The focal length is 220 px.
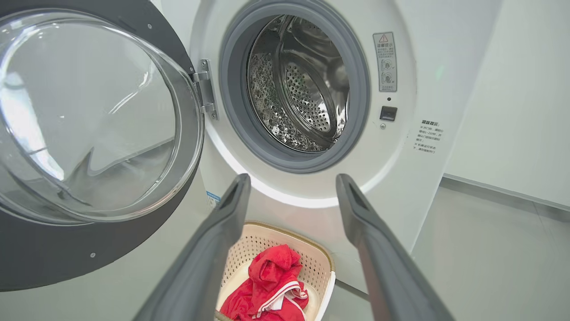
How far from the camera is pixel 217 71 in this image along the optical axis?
0.470 m

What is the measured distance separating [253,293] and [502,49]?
3.385 ft

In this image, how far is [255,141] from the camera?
20.59 inches

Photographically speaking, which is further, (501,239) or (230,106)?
(501,239)

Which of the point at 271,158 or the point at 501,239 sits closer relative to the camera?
the point at 271,158

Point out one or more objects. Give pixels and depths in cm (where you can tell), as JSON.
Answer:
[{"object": "white wall", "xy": [512, 112], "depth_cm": 69.7}, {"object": "steel drum", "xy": [303, 89]}, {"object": "basket", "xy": [321, 263], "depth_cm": 51.6}]

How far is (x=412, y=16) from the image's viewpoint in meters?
0.258

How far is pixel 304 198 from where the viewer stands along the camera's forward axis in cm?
50.3

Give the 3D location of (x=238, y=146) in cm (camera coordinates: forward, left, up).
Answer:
(53.7, 11.5, 7.8)

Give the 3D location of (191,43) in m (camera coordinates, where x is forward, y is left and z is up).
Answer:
(0.452, 0.196, 0.282)

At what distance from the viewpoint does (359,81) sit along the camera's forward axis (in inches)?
13.17

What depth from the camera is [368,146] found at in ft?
1.231

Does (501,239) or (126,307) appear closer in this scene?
(126,307)

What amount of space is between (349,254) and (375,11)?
0.451m

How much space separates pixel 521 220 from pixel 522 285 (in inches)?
13.08

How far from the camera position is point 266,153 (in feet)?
1.660

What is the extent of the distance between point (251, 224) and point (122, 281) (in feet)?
1.329

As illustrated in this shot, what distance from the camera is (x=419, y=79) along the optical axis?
281 millimetres
